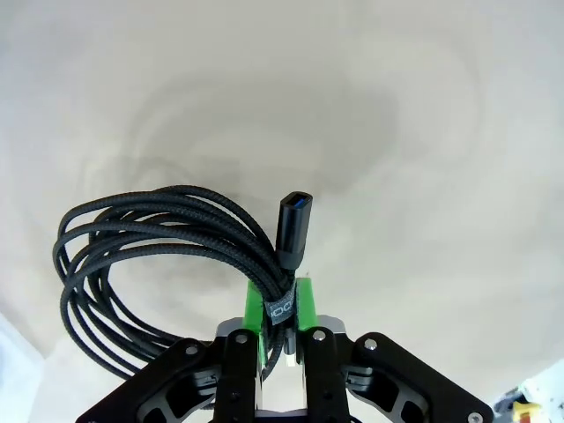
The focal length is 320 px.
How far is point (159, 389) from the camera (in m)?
0.081
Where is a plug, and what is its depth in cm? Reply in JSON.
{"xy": [293, 230], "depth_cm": 12.6}
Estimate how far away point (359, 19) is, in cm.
13.0
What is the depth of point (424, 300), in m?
0.216
